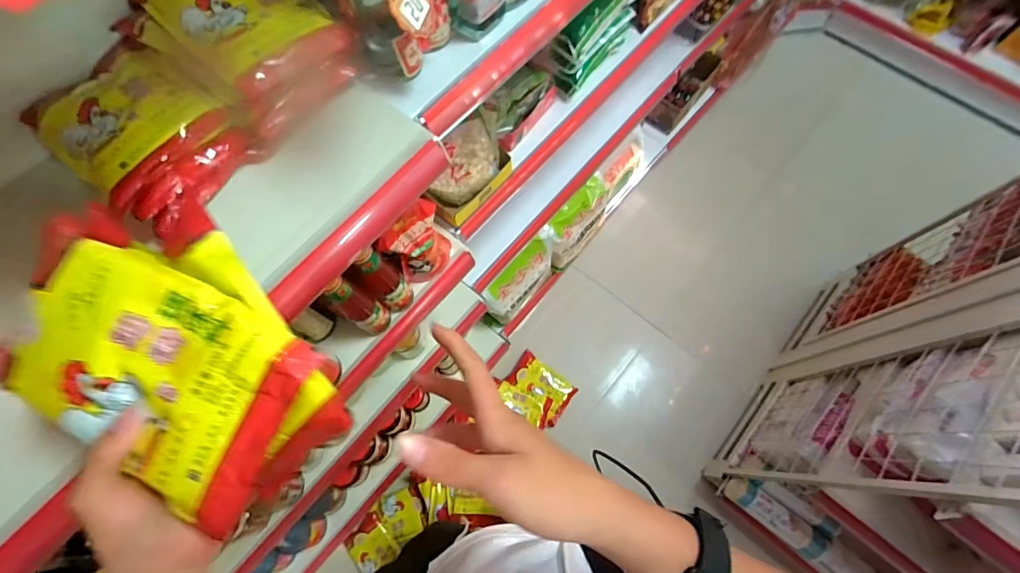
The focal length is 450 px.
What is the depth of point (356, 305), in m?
0.62
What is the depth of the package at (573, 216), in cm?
131.2
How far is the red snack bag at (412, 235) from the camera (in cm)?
69.3
